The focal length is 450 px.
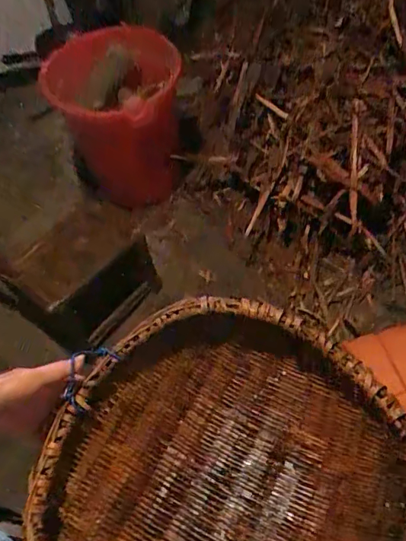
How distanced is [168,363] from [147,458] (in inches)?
4.63

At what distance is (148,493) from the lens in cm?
50.2

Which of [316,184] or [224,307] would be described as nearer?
[224,307]

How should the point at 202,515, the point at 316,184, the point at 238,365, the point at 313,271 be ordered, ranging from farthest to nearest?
the point at 313,271
the point at 316,184
the point at 238,365
the point at 202,515

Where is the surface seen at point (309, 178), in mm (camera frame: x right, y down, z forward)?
(300, -254, 1304)

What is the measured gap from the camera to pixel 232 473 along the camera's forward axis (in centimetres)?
52.7

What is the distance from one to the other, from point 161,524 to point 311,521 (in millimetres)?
171

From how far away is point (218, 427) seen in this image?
556mm

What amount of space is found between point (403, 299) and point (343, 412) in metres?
1.012

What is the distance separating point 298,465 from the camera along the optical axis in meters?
0.516

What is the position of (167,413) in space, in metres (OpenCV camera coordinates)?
(-0.045, 0.179, 0.549)

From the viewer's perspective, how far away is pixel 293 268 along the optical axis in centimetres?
144.0

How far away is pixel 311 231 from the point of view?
139.1 cm

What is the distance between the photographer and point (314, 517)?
472 mm

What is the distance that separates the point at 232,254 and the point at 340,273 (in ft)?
1.196

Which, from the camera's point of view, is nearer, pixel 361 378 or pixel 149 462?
pixel 361 378

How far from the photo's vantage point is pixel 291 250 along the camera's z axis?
1.469 m

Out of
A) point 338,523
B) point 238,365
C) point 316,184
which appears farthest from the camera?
point 316,184

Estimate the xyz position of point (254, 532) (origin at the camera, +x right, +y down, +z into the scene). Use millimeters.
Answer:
(58, 298, 481)

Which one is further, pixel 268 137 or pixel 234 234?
pixel 234 234

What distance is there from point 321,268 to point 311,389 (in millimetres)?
921

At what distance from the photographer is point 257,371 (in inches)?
22.60

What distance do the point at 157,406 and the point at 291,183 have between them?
901 mm
